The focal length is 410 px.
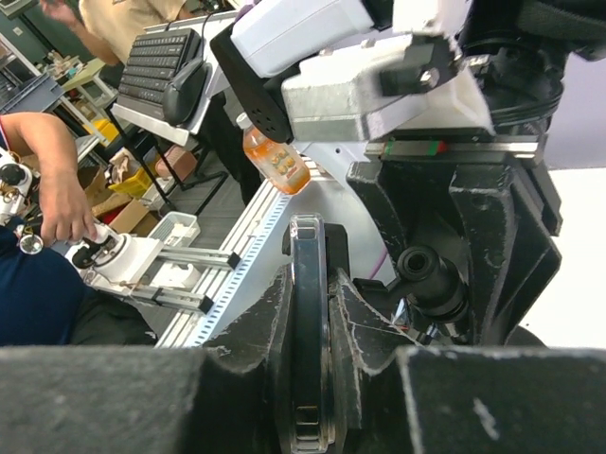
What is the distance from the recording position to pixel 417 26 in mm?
125

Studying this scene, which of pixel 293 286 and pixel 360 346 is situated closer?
pixel 360 346

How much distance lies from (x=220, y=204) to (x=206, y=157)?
715mm

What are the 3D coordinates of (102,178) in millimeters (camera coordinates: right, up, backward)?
(-1607, 392, -3340)

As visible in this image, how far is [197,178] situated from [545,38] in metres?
3.06

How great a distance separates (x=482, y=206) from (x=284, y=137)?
0.31 m

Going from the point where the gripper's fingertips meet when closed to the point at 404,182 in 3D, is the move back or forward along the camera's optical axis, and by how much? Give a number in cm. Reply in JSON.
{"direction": "forward", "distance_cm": 4.9}

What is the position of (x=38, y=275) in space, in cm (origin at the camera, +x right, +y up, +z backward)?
(-60.1, -11.1, -94.6)

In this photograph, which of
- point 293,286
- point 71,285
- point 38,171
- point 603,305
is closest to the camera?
point 293,286

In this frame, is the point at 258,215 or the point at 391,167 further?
the point at 258,215

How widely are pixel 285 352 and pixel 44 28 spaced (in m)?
6.25

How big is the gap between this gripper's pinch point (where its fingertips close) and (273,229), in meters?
0.73

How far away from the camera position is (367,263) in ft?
2.24

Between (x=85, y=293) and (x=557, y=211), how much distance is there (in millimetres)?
1093

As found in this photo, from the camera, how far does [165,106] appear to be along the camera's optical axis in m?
0.58

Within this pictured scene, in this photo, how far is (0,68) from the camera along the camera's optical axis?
112.46 inches

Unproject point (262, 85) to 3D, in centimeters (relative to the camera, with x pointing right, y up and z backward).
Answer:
(-3.9, 13.9, -40.3)

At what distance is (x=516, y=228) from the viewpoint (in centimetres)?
18.2

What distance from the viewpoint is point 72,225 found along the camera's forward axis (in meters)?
0.79

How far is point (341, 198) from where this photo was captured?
83.4cm

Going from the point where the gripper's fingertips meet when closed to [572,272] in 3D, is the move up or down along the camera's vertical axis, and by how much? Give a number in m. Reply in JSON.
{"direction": "down", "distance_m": 0.042}

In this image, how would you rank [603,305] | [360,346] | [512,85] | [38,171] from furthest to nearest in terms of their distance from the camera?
[38,171] → [603,305] → [512,85] → [360,346]

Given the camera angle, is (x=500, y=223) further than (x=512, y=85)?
No

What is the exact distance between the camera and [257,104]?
0.42m

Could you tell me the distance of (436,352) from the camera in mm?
34

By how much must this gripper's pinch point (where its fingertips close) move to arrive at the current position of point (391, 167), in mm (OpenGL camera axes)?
(38, 45, -42)

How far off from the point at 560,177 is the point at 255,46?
514 mm
